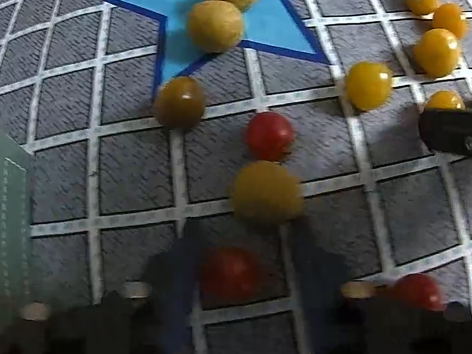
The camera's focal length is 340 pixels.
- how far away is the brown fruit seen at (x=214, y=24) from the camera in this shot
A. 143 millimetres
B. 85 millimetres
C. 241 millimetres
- A
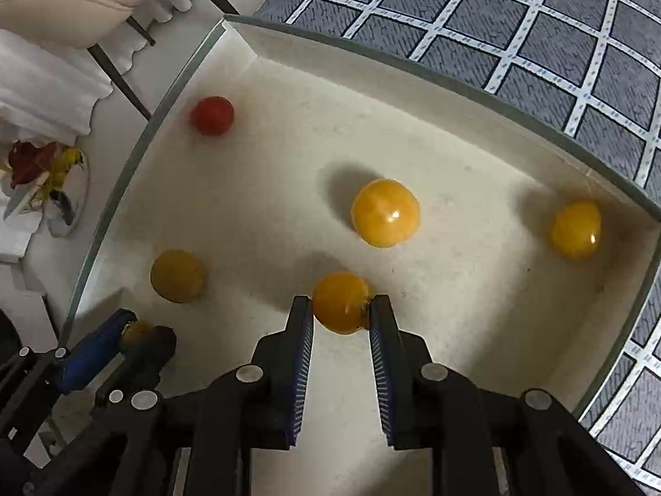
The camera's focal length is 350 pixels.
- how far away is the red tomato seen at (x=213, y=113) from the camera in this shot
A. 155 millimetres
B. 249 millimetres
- A
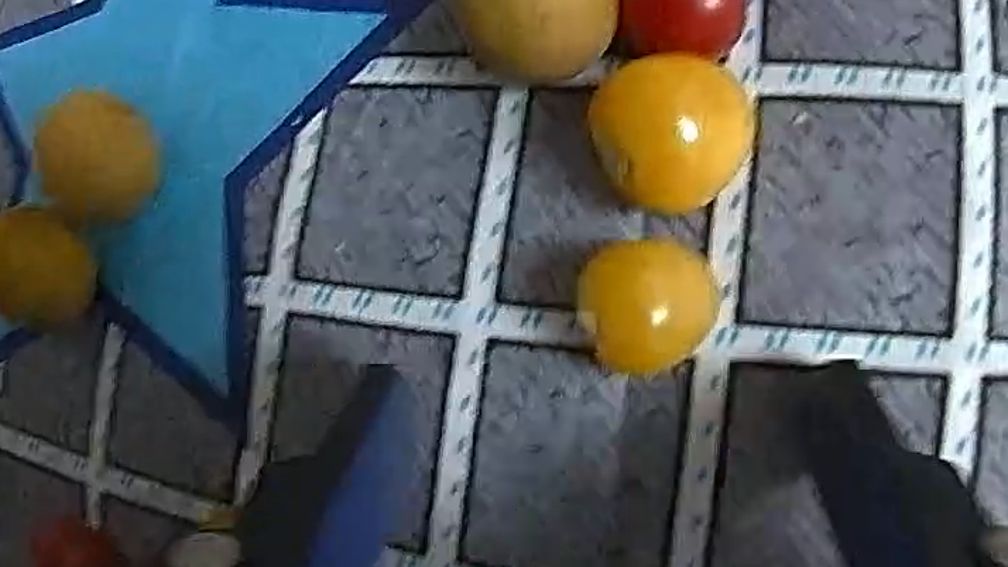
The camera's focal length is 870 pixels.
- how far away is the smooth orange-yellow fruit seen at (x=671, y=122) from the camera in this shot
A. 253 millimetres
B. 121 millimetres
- B
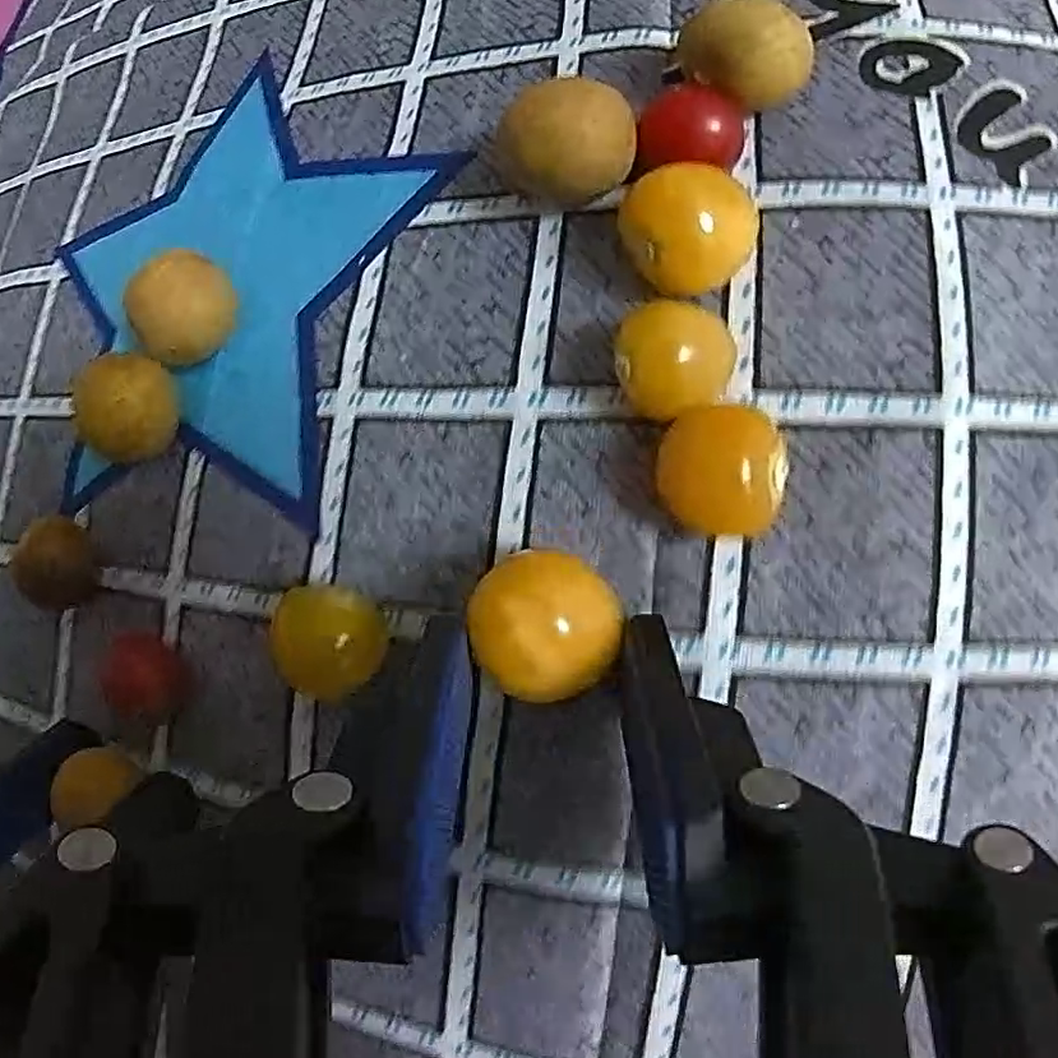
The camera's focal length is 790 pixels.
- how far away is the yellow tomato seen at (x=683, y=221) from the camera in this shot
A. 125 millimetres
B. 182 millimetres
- A
